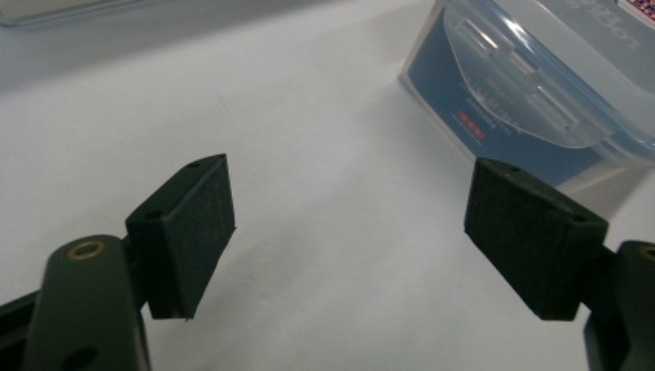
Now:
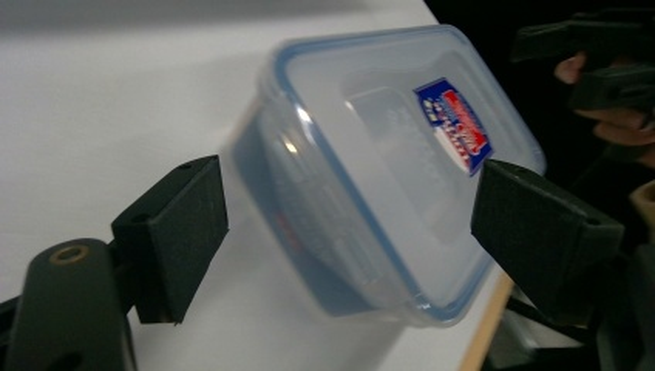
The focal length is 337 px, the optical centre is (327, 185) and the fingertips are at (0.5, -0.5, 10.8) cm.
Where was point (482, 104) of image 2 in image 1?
out of view
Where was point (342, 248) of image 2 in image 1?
[536, 102]
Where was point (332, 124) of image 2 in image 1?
out of view
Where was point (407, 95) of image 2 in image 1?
out of view
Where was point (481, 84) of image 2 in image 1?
out of view
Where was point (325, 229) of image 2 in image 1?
[517, 93]
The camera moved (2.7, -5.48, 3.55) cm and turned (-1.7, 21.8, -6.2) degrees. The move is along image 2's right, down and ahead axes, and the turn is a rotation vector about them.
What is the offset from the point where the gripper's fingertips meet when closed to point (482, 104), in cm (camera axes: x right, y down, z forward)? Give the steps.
Same point in image 1: out of view, so can't triangulate
Depth by eye ~ 21.0 cm
Right of the camera = (x - centre x) * depth / focal length = (482 - 327) * 21.0 / 337 = 9.7 cm
Down from the camera = (y - centre y) * depth / focal length = (104 - 185) * 21.0 / 337 = -5.0 cm
From the fingertips = (right, down, depth) - fingertips = (9.7, -5.0, 21.0) - (0.5, -0.5, 10.8) = (9.2, -4.5, 10.2) cm
If I closed now, would that point be between the fingertips? no
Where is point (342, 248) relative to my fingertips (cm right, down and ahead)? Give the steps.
Same point in image 1: (536, 102)
Lens distortion: small
Corrected for the turn = (536, 102) rotated by (1.7, -21.8, 6.2) degrees = (394, 117)
Parallax in y = 117 - 248 = -131 px
Pixels from centre = 117 - 185 = -68 px
Depth = (focal length * move down - pixels from centre * move ahead) / parallax = (337 * (-5.48) - (-68) * 3.55) / (-131) = (-1846.76 - (-241.4)) / (-131) = -1605.36 / (-131) = 12.3 cm
Right of the camera = (x - centre x) * depth / focal length = (342 - 327) * 12.3 / 337 = 0.5 cm
Down from the camera = (y - centre y) * depth / focal length = (248 - 185) * 12.3 / 337 = 2.3 cm
From the fingertips = (right, down, depth) - fingertips = (0.5, 2.3, 12.3) - (0.5, -0.5, 10.8) = (0.0, 2.8, 1.5) cm
If I closed now, would that point be between the fingertips? no
